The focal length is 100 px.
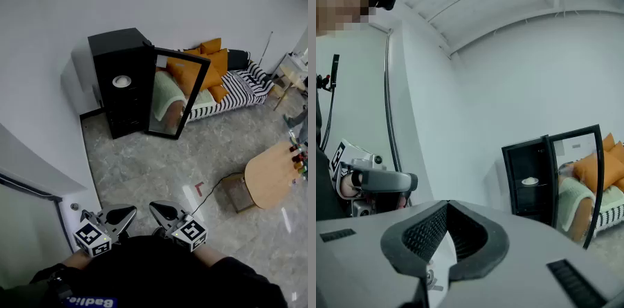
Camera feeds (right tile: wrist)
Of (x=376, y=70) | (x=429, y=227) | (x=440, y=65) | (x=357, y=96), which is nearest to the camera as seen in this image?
(x=429, y=227)

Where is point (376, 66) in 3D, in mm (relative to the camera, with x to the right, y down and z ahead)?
(-692, -706, 455)

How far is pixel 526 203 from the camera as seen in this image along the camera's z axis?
109.5 centimetres

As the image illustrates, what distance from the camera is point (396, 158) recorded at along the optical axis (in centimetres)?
56.7

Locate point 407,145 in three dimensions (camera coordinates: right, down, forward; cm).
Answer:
(-35.5, -5.1, 52.9)

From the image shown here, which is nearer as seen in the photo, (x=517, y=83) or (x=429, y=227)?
(x=429, y=227)

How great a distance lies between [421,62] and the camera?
640mm

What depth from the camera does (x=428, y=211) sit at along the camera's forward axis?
0.075 m

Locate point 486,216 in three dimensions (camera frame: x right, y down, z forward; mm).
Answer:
(14, 48, 76)

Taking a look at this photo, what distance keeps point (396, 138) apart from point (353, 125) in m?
0.276

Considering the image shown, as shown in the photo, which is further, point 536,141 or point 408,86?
point 536,141

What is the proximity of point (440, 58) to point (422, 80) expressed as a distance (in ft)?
2.637

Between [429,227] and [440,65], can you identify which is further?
[440,65]

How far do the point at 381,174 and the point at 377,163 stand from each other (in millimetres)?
77

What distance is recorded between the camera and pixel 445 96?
2.934 ft

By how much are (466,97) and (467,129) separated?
56.8cm

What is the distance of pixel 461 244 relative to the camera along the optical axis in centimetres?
8.3

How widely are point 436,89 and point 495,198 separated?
146.6cm

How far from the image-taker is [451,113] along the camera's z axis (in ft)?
2.996

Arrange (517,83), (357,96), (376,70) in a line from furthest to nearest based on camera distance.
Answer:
(517,83), (376,70), (357,96)

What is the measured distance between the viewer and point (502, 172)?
4.465 ft

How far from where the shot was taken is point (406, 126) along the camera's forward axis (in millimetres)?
514

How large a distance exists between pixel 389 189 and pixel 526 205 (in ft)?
4.436
